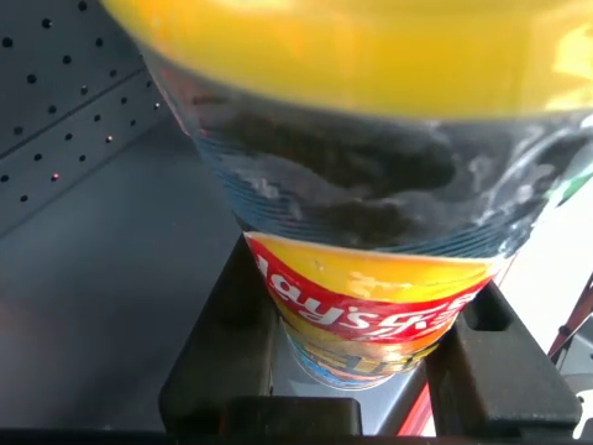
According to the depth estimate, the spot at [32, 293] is twenty-eight centimetres from the camera.
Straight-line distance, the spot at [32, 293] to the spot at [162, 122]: seventeen centimetres.
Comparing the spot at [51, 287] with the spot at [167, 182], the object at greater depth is the spot at [167, 182].
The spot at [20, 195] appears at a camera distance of twenty-nine centimetres.
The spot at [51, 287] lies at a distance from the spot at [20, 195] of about seven centimetres.
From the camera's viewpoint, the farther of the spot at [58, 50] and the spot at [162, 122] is the spot at [162, 122].
